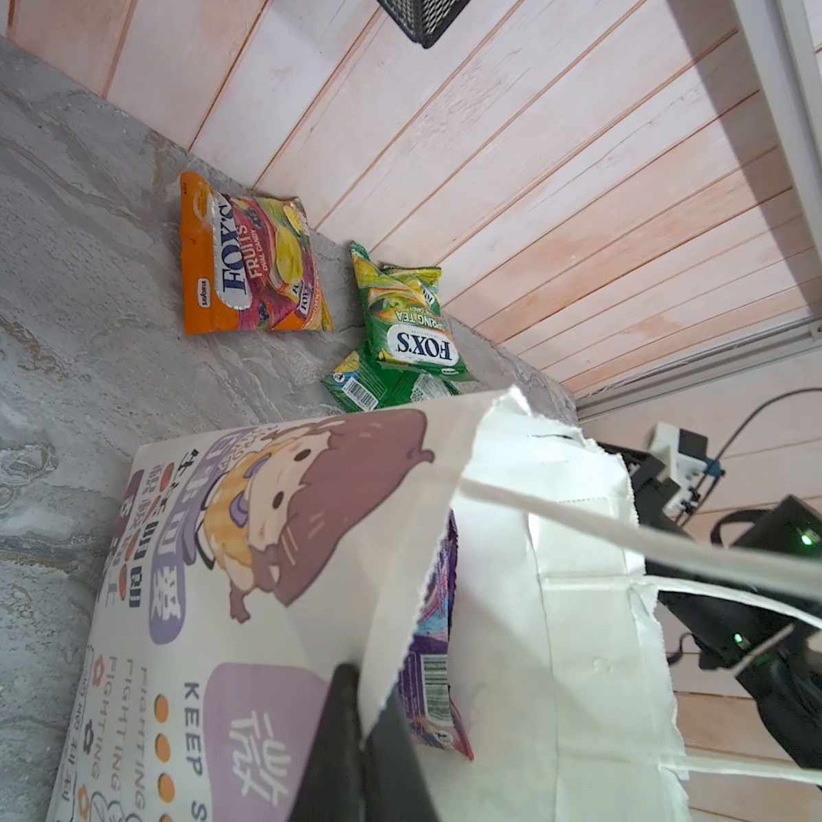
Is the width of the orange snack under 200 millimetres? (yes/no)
yes

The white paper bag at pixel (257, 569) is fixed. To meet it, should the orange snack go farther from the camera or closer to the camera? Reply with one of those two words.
closer

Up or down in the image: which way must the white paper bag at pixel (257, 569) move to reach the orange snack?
up

